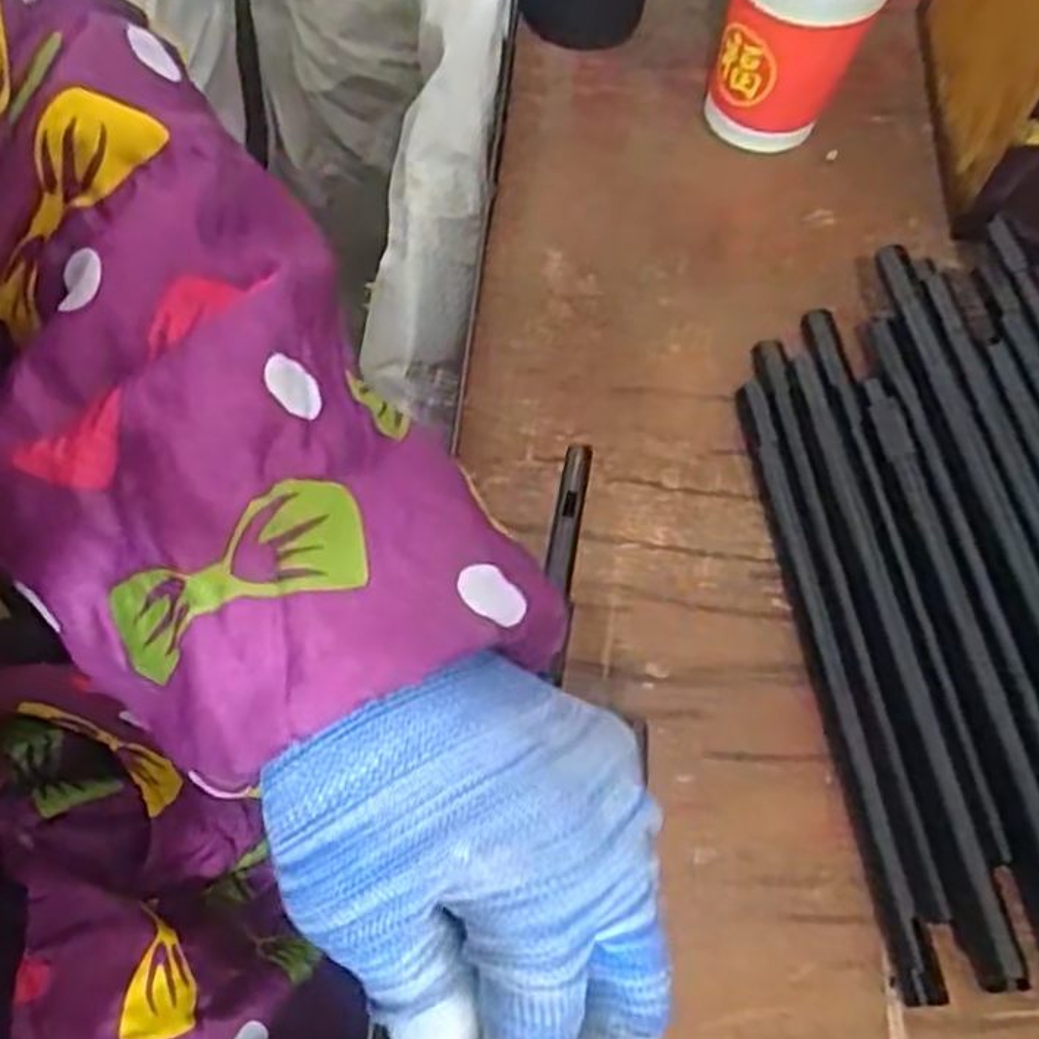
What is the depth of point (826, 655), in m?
0.320
